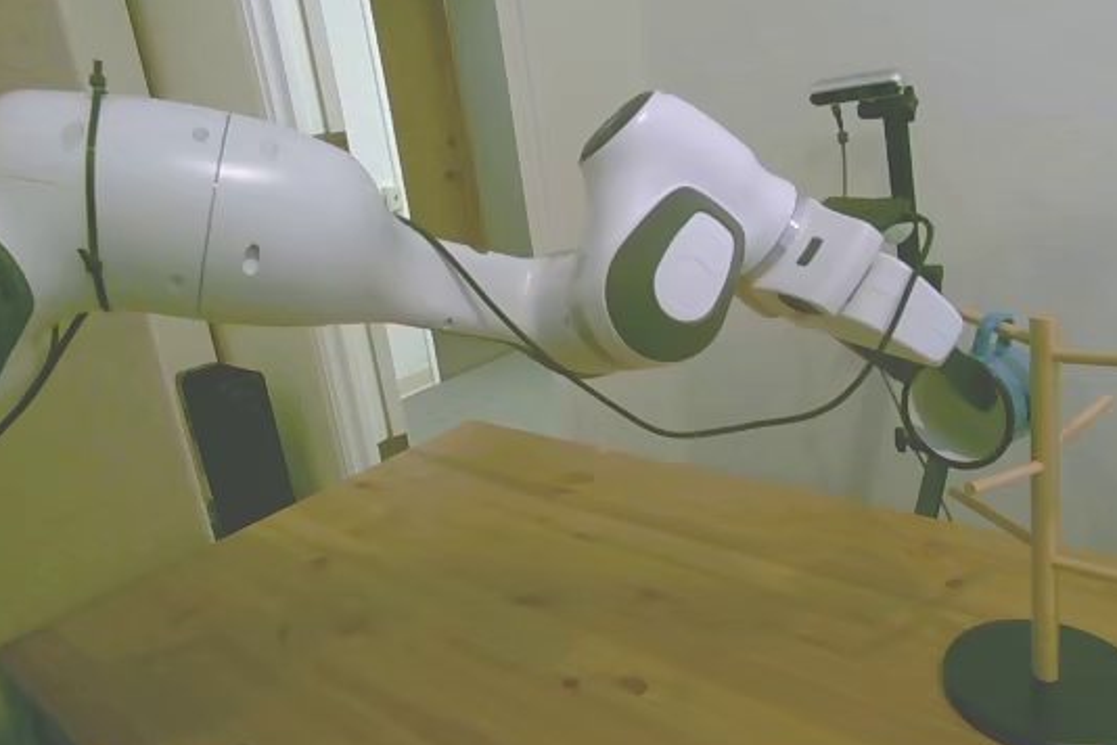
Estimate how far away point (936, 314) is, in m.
0.523
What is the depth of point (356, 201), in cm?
42.6
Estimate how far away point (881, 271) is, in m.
0.523
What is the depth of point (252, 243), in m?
0.395
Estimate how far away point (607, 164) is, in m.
0.520
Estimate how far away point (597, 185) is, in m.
0.528
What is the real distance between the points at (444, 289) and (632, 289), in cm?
13.9
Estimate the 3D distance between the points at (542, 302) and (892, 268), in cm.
23.4
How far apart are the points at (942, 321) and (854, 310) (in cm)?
5.7
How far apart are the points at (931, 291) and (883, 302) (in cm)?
3.2
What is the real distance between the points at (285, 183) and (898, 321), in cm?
36.8
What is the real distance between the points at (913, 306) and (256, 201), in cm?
38.7
